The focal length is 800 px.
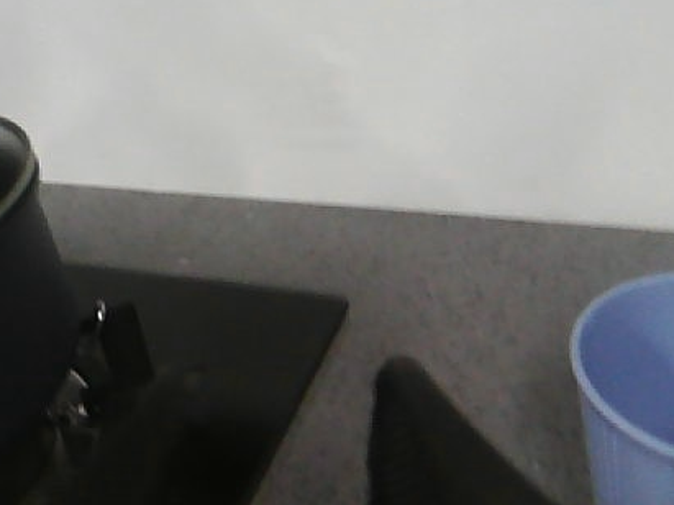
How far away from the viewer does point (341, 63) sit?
499mm

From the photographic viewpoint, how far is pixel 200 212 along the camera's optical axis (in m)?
0.583

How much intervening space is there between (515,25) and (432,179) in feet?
0.384

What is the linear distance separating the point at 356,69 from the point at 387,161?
0.218 ft

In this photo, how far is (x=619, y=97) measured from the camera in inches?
17.96

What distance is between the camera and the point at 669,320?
0.286m

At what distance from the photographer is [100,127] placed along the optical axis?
599 mm

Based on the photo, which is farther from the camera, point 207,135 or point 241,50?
point 207,135

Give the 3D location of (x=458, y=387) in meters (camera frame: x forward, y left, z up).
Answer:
(0.402, -0.059, -0.066)

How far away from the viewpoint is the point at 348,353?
1.427ft

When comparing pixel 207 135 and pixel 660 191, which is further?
pixel 207 135

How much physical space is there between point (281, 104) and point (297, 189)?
0.219 ft

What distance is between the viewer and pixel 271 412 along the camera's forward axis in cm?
39.4

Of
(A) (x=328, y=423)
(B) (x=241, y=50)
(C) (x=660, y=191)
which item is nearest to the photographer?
(A) (x=328, y=423)

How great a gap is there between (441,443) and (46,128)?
1.956ft

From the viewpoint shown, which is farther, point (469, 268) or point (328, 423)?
point (469, 268)

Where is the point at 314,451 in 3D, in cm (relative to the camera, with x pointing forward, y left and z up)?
(38.0, 1.1, -9.2)

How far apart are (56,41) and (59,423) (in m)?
0.300

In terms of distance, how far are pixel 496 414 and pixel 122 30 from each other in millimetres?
354

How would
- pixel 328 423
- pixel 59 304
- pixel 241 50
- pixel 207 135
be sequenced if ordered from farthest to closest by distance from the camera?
pixel 207 135 > pixel 241 50 > pixel 328 423 > pixel 59 304

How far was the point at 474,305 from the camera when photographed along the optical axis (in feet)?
1.487

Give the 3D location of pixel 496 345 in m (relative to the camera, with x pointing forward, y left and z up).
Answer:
(0.425, -0.082, -0.047)

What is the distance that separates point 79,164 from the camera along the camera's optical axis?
630 millimetres
